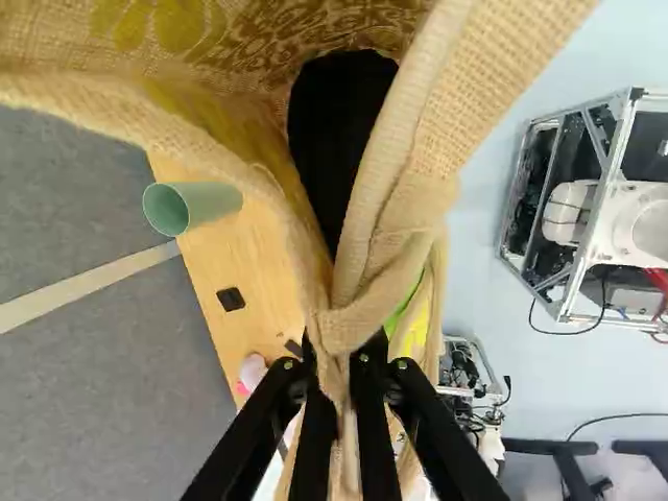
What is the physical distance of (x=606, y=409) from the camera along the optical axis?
4.261 feet

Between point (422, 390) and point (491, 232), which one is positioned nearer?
point (422, 390)

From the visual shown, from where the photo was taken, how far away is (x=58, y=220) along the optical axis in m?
0.44

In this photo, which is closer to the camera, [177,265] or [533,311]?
[177,265]

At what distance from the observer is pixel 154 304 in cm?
61.1

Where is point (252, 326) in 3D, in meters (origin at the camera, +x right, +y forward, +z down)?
(-0.254, 0.690, 0.185)

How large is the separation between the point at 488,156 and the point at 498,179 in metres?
0.10

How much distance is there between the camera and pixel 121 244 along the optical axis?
546 millimetres

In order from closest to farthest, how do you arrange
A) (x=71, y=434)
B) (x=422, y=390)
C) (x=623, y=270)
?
1. (x=422, y=390)
2. (x=71, y=434)
3. (x=623, y=270)

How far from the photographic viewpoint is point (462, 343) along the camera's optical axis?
127.7cm

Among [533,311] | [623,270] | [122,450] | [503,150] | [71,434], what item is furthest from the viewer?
[533,311]

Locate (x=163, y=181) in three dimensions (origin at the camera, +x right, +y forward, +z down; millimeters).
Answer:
(-426, 585, -185)

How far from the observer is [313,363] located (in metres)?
0.13

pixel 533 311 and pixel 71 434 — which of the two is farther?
pixel 533 311

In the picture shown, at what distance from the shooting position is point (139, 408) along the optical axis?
55.9 cm

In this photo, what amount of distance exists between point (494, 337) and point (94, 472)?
5.025ft

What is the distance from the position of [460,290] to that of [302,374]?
129.4cm

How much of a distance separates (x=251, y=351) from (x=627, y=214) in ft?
3.22

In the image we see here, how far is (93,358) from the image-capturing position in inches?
18.90

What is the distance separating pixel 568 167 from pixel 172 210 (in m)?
1.06

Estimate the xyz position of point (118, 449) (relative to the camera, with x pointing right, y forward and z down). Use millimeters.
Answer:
(-477, 509, 404)

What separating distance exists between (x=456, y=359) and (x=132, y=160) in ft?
4.63

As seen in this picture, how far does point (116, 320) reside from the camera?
20.66 inches
